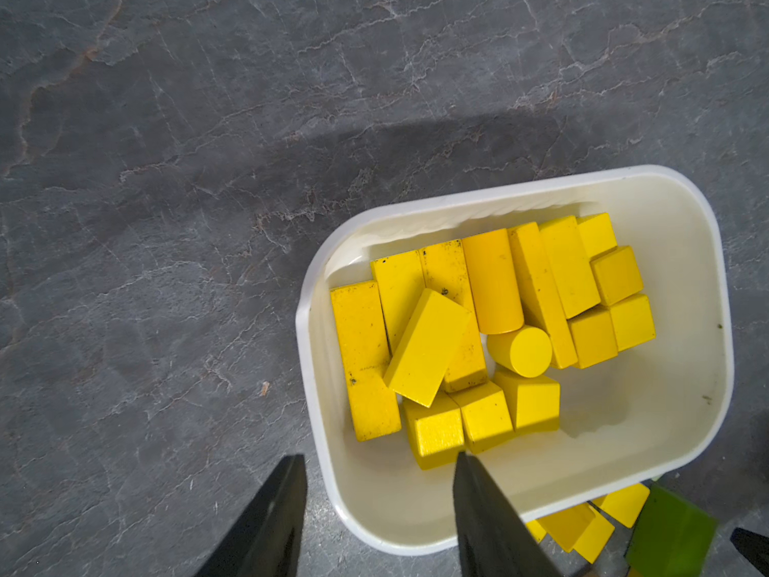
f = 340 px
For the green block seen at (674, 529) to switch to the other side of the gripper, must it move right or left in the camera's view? Left.
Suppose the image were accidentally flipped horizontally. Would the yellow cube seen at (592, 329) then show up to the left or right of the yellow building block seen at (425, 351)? Left.
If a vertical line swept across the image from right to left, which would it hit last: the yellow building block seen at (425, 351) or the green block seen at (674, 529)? The yellow building block.
